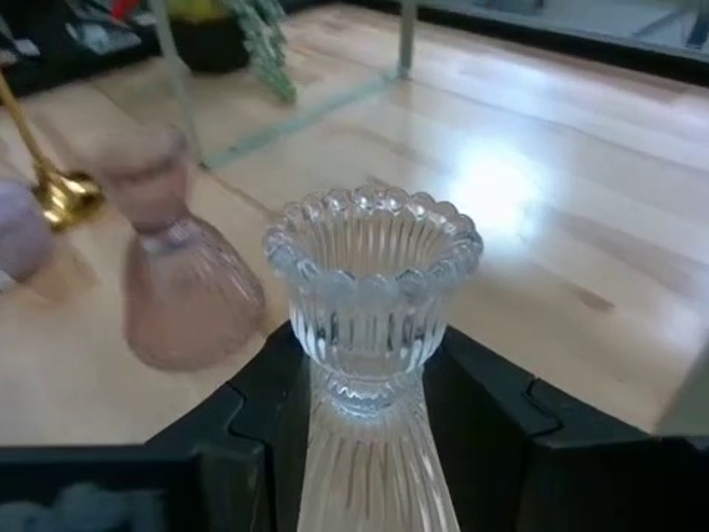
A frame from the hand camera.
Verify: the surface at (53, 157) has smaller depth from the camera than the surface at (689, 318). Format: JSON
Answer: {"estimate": false}
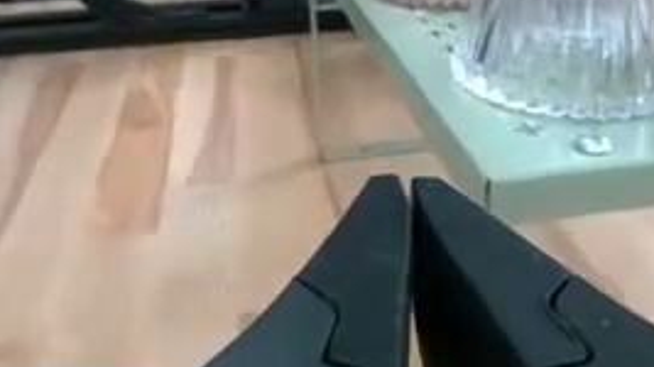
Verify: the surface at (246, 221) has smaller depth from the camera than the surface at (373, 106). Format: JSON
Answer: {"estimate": true}
